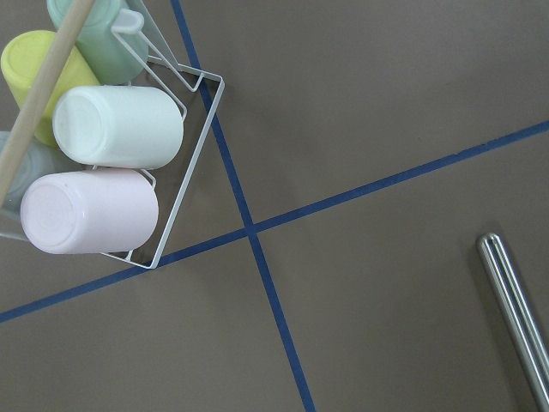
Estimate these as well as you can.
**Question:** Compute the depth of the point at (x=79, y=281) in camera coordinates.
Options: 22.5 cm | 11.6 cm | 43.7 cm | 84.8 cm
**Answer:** 43.7 cm

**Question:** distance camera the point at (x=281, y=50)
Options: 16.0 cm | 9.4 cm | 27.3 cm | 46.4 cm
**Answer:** 46.4 cm

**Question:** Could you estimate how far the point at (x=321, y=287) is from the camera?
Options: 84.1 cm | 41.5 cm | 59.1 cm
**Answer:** 41.5 cm

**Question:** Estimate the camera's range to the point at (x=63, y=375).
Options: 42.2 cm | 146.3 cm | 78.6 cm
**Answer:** 42.2 cm

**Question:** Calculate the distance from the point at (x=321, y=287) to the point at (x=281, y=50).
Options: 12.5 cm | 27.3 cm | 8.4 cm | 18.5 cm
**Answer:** 27.3 cm

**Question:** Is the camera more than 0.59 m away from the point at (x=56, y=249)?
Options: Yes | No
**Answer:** No

